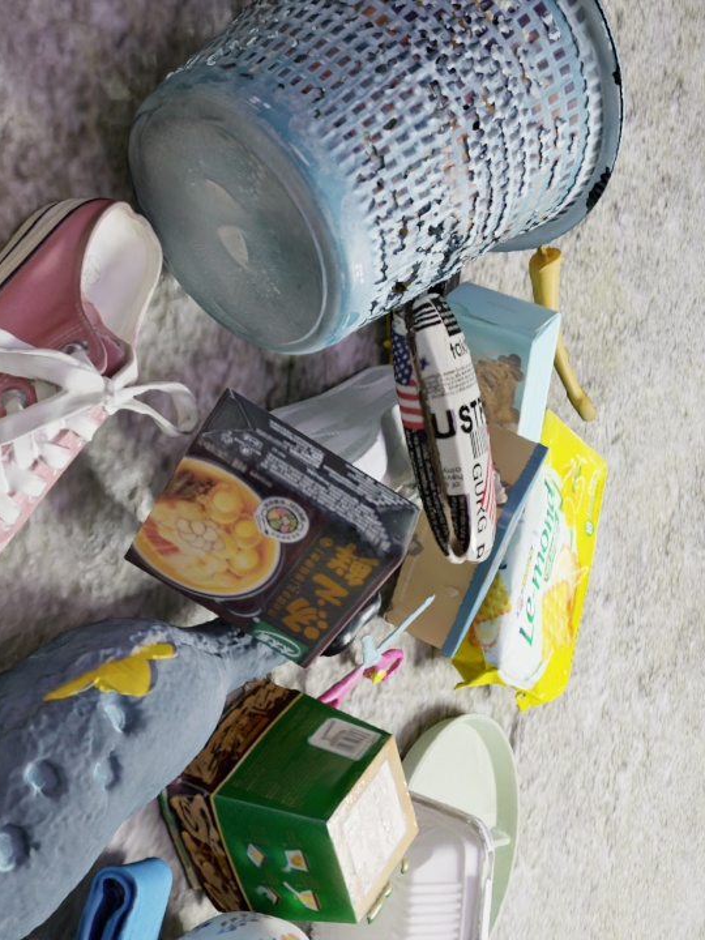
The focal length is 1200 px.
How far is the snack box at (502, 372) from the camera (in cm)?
85.5
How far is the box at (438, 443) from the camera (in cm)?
71.0
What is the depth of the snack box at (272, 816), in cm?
71.1
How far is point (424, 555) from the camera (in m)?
0.808
